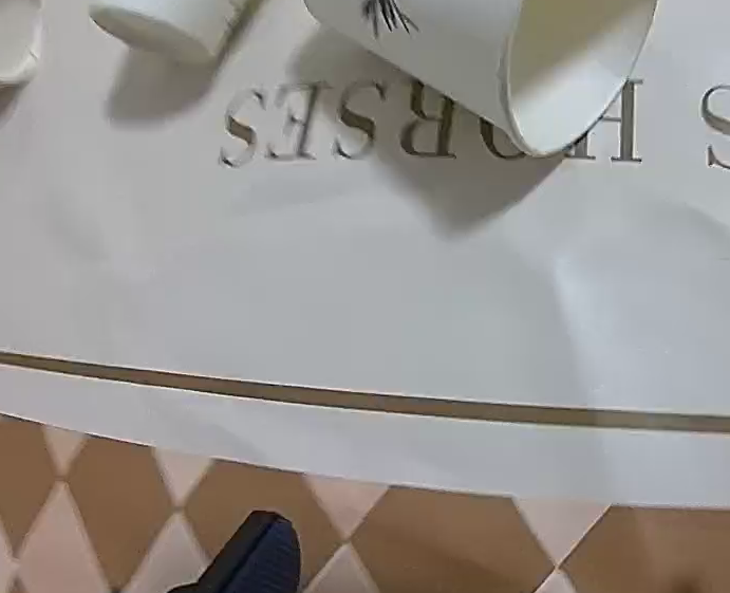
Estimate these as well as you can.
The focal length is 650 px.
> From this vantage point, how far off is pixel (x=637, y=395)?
Pixel (x=637, y=395) sits about 15.5 cm away.
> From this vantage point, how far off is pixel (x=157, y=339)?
Pixel (x=157, y=339) sits about 21.5 cm away.
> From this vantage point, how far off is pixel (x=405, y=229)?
Pixel (x=405, y=229) sits about 18.9 cm away.
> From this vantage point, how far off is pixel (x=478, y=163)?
Pixel (x=478, y=163) sits about 18.5 cm away.
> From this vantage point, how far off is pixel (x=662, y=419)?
Pixel (x=662, y=419) sits about 15.1 cm away.
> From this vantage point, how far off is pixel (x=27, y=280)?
Pixel (x=27, y=280) sits about 25.0 cm away.
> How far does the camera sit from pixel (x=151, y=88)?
Depth: 24.4 cm.
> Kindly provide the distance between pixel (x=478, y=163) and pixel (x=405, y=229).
Approximately 2.9 cm.
